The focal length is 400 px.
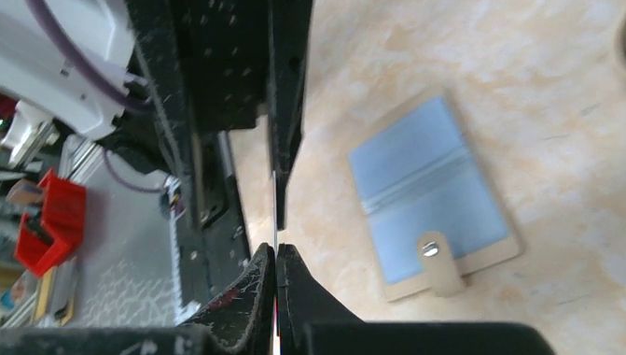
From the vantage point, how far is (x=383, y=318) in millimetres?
309

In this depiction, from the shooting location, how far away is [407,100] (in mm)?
373

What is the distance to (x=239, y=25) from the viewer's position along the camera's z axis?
0.674 ft

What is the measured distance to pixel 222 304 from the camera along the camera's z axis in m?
0.087

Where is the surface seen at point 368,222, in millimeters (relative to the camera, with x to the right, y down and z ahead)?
(47, 39, 349)

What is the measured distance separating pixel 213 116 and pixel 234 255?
0.239m

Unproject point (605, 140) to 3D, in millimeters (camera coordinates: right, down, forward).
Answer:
(181, -23, 259)

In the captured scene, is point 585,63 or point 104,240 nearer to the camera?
point 585,63

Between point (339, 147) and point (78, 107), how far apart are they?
0.268 metres

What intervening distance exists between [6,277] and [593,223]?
15.414 ft

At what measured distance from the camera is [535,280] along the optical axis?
0.835 feet

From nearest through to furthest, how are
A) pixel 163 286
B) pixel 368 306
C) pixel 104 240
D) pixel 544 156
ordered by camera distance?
pixel 544 156
pixel 368 306
pixel 163 286
pixel 104 240

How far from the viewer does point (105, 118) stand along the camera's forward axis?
41.2 centimetres

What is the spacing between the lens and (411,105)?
0.363 metres

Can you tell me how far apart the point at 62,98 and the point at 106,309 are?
34.6 cm

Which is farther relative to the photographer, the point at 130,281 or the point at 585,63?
the point at 130,281

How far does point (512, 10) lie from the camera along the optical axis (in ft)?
1.103

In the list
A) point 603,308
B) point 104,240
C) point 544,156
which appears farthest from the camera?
point 104,240

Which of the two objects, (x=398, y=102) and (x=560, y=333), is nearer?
(x=560, y=333)

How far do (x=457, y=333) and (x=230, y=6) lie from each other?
7.76 inches

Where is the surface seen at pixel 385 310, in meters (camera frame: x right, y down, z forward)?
(0.056, 0.103, 0.311)

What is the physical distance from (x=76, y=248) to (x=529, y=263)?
0.755m

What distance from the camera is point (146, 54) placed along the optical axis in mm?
184
